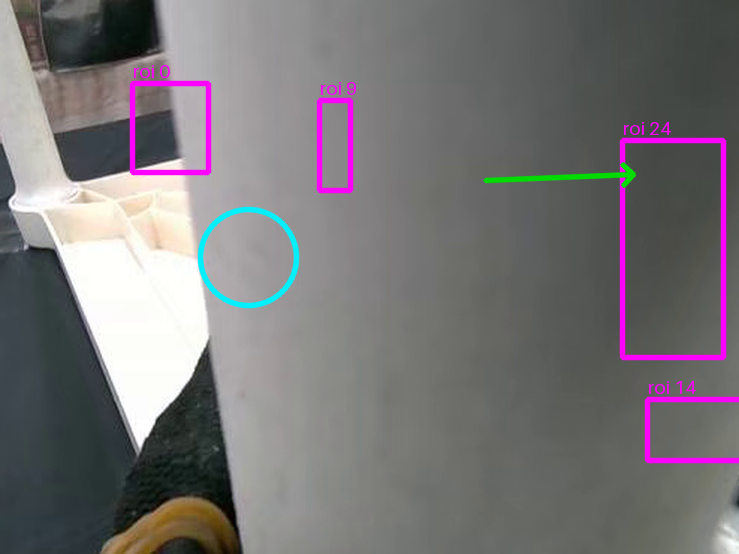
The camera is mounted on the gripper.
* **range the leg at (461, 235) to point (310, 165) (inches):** 0.6
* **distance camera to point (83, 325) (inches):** 13.3
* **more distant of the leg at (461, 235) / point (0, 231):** point (0, 231)
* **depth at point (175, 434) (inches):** 2.8
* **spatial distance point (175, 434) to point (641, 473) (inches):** 2.1
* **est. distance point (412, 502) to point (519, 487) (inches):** 0.5
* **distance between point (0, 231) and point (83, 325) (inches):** 5.7
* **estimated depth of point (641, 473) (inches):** 2.7
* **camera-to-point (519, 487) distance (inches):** 2.6
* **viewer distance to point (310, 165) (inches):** 2.2
